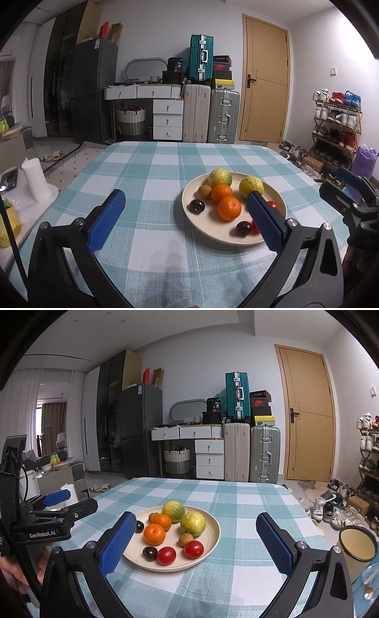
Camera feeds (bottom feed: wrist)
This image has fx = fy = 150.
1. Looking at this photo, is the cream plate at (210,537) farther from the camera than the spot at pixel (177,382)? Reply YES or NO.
NO
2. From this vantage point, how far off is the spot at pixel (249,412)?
around 150.0cm
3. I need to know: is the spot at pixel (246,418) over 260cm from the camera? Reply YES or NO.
NO
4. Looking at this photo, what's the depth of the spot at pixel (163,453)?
around 211.0cm
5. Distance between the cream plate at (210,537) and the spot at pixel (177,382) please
around 244.4cm
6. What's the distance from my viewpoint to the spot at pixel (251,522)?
around 30.9cm
